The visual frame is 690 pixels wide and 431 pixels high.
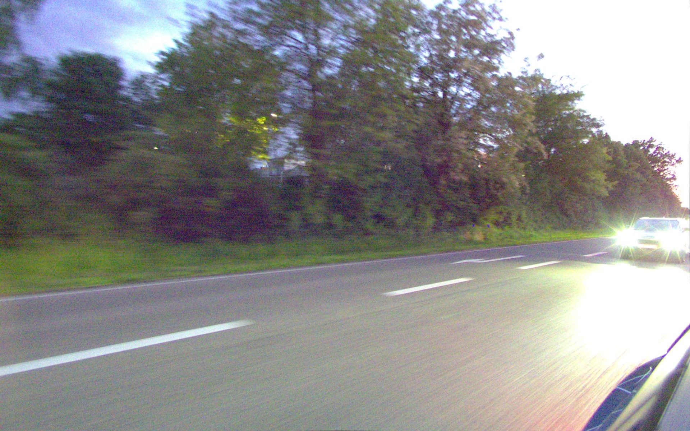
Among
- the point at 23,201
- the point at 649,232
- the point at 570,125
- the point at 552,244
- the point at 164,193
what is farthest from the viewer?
the point at 570,125

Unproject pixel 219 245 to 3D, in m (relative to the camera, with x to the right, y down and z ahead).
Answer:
(-3.85, 1.03, 11.31)

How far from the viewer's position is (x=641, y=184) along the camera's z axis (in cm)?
4942

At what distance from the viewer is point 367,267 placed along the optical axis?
10.1 metres

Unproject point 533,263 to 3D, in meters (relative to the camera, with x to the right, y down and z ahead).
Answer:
(6.18, 1.59, 11.42)

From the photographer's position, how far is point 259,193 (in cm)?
1330

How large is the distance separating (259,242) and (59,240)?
18.6 ft

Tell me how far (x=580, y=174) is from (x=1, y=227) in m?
46.7

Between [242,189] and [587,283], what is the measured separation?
10.3 m

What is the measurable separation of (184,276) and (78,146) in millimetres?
20931

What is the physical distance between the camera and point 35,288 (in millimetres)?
6447

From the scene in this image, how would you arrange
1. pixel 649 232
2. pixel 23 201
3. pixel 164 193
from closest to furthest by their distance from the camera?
pixel 23 201 < pixel 164 193 < pixel 649 232

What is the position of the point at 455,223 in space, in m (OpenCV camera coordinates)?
(7.36, 0.74, 22.84)

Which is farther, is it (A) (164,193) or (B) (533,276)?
(A) (164,193)

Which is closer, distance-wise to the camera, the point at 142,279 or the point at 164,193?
the point at 142,279

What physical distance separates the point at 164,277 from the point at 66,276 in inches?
94.4

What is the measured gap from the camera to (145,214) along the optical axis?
10319 millimetres

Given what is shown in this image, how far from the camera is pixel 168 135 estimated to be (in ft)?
42.6

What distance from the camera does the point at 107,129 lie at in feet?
67.6

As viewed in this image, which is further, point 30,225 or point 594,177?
point 594,177

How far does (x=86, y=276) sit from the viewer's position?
7.21 m

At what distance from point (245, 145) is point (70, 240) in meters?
6.74

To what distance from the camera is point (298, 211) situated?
15.0 m
